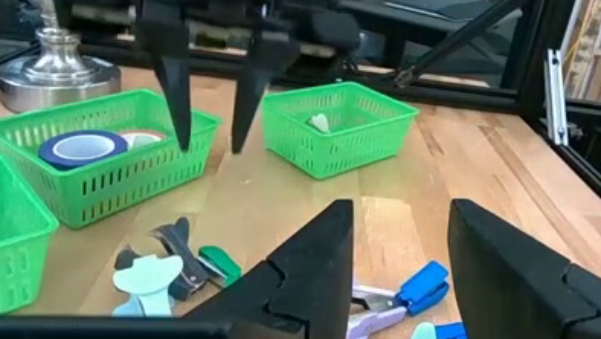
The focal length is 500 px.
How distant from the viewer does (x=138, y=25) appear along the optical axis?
0.994 ft

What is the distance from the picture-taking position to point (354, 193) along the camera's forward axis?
1.603ft

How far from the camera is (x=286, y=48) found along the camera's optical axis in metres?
0.32

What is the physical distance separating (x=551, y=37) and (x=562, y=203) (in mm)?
301

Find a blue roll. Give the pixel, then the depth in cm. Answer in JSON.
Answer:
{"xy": [75, 148], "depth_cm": 42.0}

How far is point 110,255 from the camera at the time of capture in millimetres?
369

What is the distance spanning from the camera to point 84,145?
426 millimetres

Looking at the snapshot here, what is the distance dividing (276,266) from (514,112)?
774 mm

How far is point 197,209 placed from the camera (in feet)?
1.41

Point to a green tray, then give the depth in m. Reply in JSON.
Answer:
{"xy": [151, 167], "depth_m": 0.432}

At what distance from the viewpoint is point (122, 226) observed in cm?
40.0

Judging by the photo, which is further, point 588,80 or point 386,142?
point 588,80

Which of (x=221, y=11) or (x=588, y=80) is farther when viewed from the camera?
(x=588, y=80)

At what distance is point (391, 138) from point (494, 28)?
339 millimetres

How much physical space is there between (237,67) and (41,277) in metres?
0.47

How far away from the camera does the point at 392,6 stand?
1.16 metres

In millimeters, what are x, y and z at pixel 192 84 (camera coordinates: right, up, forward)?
(-150, 122, 716)

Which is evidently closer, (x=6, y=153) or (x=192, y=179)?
(x=6, y=153)

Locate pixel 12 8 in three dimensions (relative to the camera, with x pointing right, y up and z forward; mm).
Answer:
(-1807, 1024, 3246)
